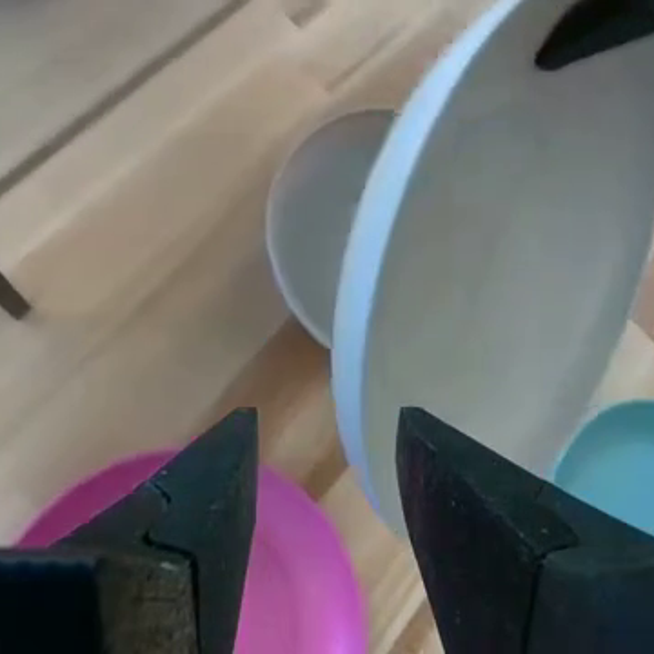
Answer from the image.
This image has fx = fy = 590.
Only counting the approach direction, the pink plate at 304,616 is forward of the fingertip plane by 6 inches.
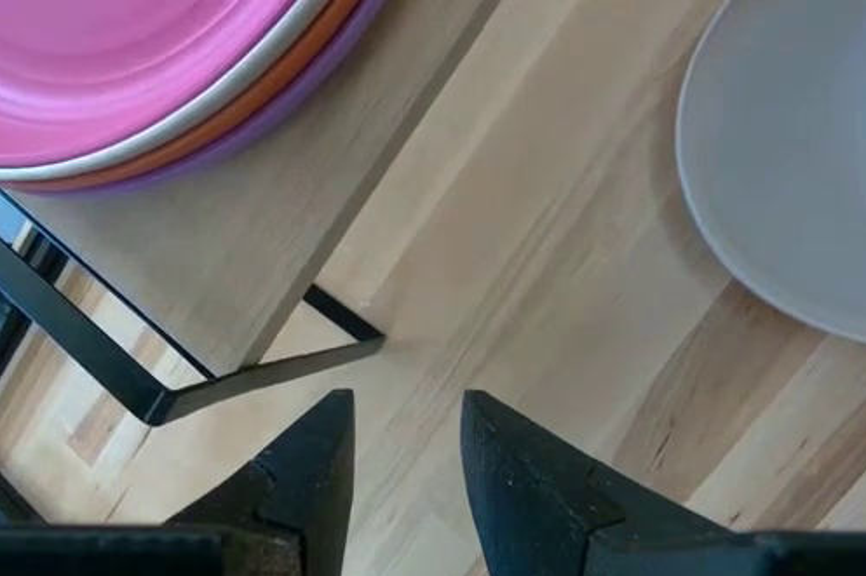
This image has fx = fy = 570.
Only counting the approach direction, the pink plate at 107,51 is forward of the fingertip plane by 2 inches.
